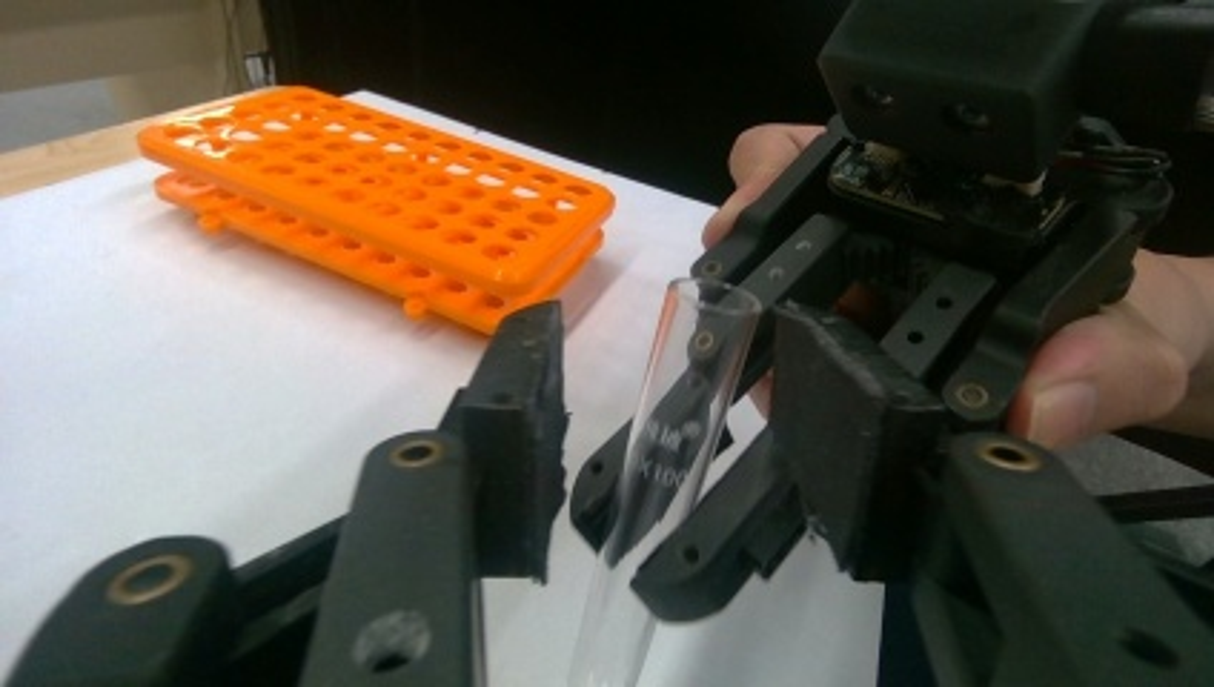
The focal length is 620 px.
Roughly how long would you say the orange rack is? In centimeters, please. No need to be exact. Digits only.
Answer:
25
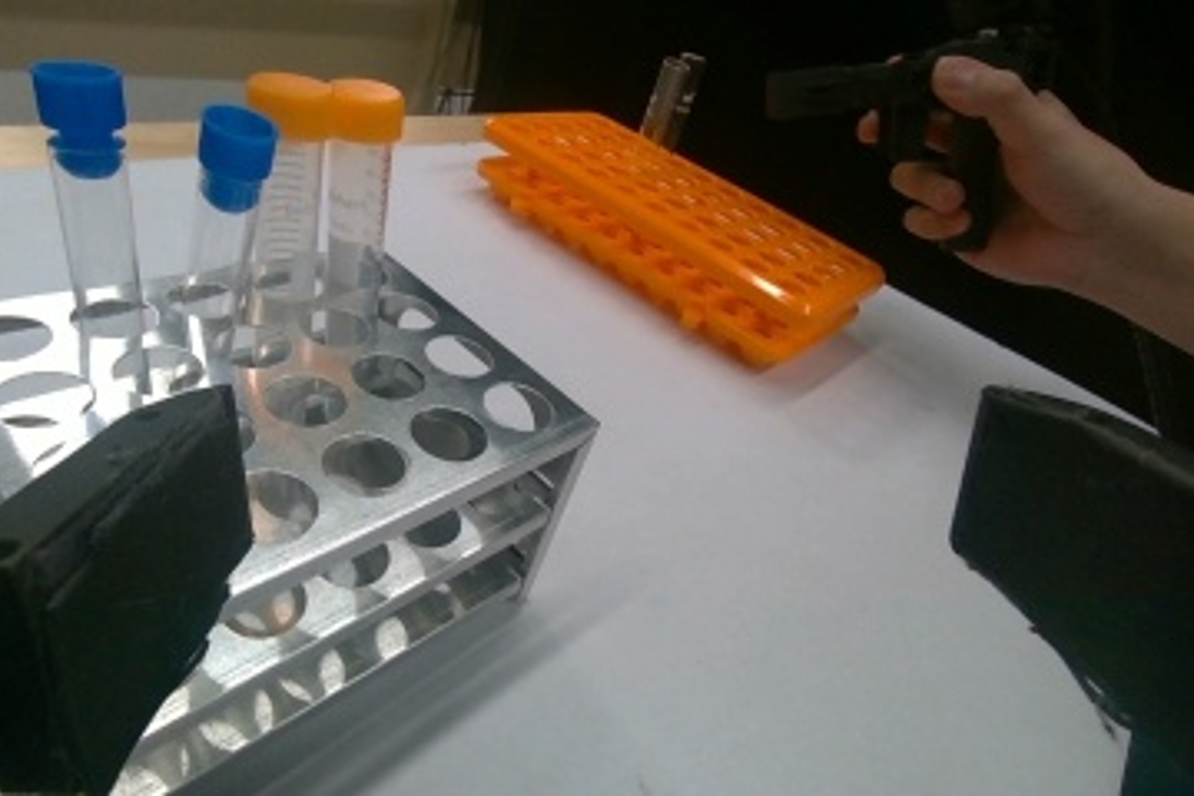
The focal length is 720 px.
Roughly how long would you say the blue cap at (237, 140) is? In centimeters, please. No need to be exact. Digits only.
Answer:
2
